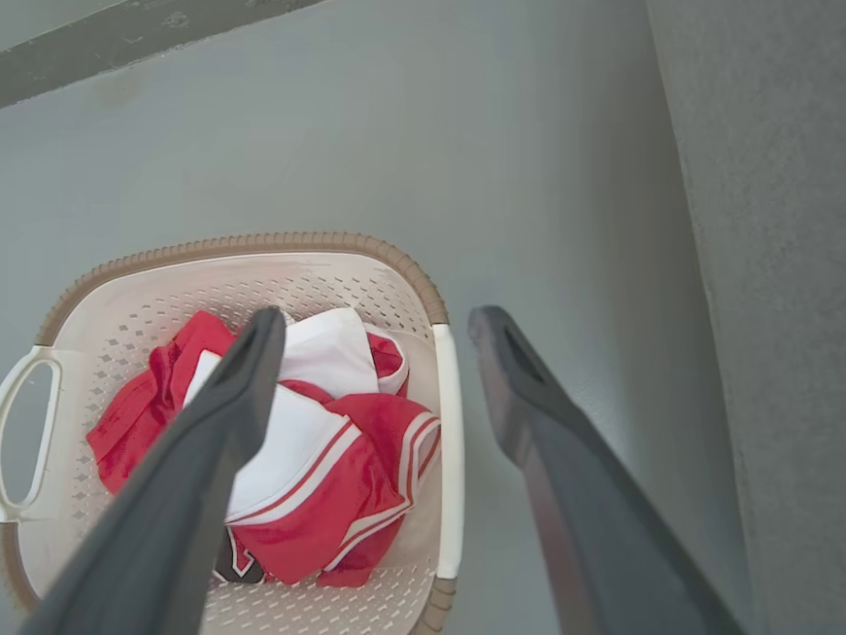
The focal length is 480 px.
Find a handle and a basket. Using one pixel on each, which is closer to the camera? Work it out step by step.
Handle: at (9, 510), depth ≈ 28.5 cm
Basket: at (303, 273), depth ≈ 32.9 cm
Compare the depths: 28.5 < 32.9
Answer: handle
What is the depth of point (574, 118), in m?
0.388
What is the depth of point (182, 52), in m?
0.591
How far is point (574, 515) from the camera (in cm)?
6.4
